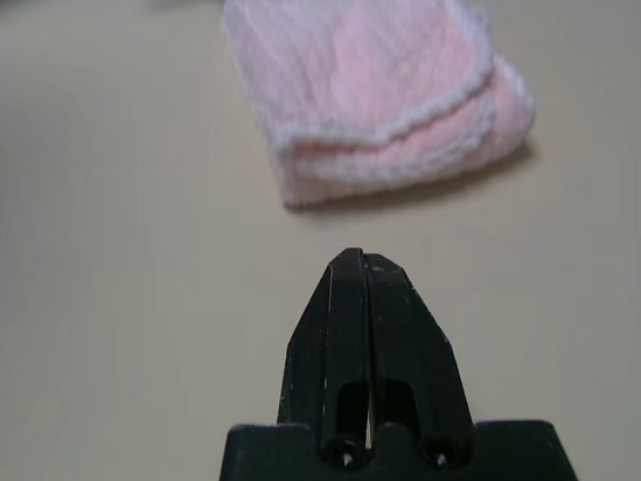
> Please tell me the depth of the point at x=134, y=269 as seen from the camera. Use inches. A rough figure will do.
It's about 7 in away.
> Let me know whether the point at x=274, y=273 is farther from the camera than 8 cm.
yep
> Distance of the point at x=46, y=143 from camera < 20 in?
yep
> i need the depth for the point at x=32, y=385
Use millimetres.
151 mm from the camera.
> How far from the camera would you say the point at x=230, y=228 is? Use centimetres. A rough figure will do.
Around 19 cm.
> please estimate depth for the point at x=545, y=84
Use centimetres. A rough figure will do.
Its depth is about 26 cm.
